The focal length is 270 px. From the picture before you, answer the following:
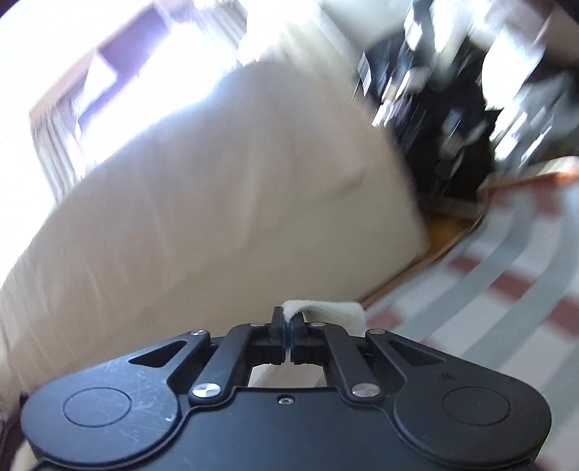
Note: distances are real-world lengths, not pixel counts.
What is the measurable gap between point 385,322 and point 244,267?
25.1 cm

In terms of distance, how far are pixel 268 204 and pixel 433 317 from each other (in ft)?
1.048

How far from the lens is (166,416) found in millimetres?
45

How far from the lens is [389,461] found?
35 millimetres

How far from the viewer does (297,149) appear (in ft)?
1.496

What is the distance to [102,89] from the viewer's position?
142.6cm

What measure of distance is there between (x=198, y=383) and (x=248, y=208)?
1.323 ft

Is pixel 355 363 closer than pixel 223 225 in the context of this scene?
Yes

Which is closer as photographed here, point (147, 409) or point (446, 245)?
point (147, 409)

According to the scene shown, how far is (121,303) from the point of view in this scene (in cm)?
43.4

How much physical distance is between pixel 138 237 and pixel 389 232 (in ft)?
1.524

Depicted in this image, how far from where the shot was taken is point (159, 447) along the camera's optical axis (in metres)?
0.037

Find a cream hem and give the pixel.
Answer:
(326, 312)

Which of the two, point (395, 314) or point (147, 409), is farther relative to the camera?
point (395, 314)

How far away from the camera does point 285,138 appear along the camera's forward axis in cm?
44.8

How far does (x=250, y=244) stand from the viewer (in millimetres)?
455

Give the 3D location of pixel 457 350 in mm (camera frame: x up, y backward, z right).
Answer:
(-122, -265, 217)

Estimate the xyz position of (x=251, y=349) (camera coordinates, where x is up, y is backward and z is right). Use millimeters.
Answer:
(-35, -92, -11)
